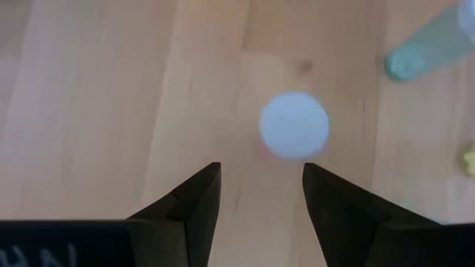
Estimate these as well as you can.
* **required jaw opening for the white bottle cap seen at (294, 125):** 43 mm
